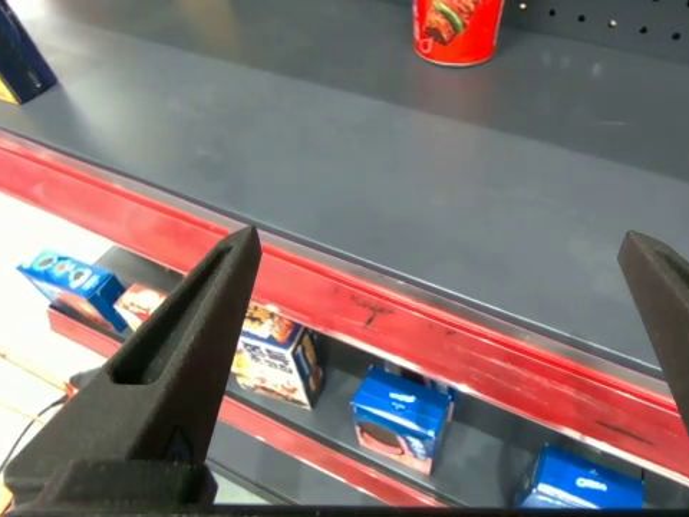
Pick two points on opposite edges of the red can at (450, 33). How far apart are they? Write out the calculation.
True size: about 6.7 cm
Edge pixels: (414, 33), (497, 33)
Size in pixels = 497 - 414 = 83 px
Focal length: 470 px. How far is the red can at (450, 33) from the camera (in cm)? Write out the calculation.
Depth = focal length * true size / size in pixels = 470 * 6.7 / 83 = 37.9 cm
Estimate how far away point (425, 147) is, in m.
0.319
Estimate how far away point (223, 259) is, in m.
0.106
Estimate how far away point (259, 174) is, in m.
0.296
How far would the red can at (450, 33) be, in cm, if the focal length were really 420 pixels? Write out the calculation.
Depth = focal length * true size / size in pixels = 420 * 6.7 / 83 = 33.9 cm
